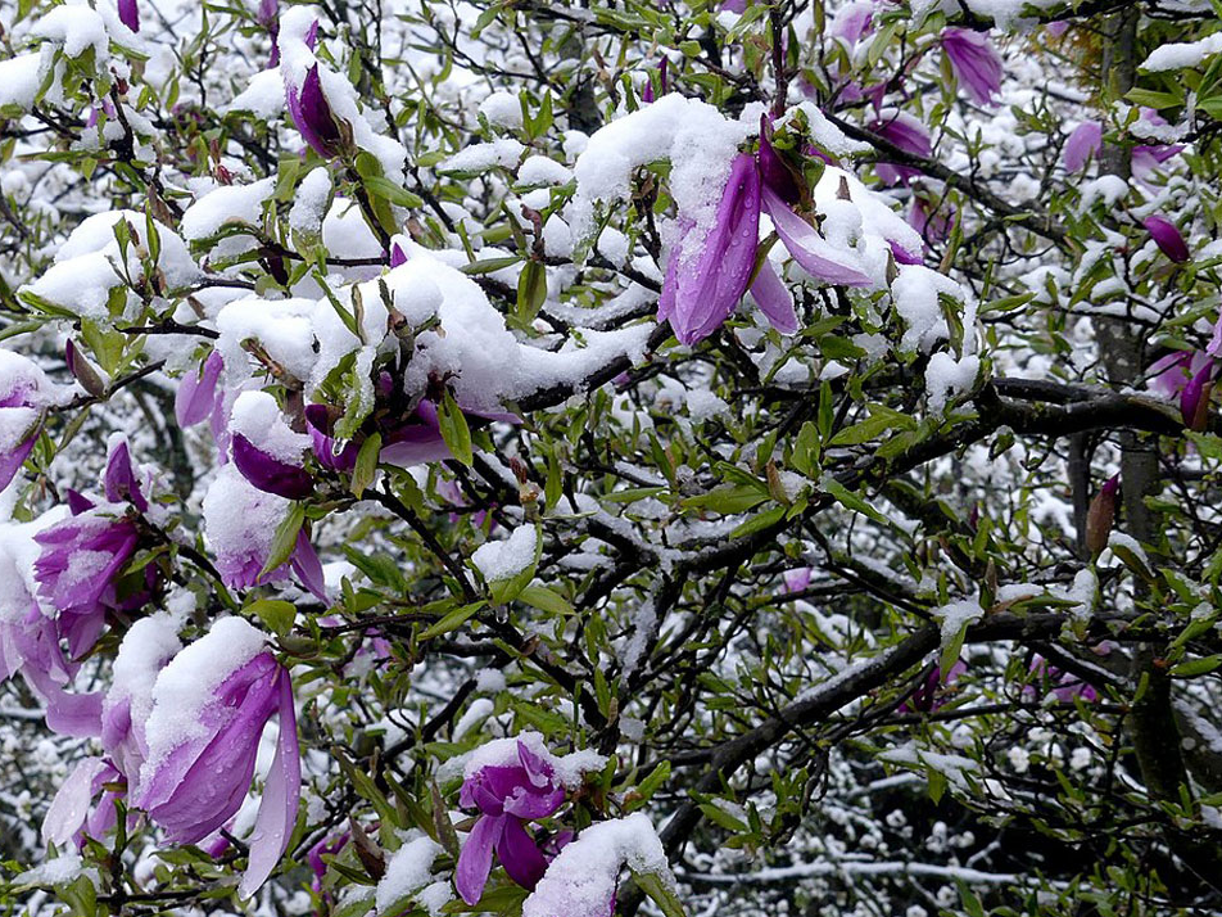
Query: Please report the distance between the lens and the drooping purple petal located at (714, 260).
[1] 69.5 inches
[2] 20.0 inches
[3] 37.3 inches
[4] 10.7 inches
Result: [2]
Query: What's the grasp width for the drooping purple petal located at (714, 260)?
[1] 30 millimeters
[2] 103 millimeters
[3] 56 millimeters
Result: [1]
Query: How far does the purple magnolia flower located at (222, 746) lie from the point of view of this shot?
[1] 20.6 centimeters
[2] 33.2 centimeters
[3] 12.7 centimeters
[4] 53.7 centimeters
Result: [4]
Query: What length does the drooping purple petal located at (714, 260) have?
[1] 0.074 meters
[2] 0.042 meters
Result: [1]
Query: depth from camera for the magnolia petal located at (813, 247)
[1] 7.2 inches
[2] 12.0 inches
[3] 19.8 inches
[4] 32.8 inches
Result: [3]
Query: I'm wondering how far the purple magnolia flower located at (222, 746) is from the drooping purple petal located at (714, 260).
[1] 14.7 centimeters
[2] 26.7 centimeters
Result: [2]
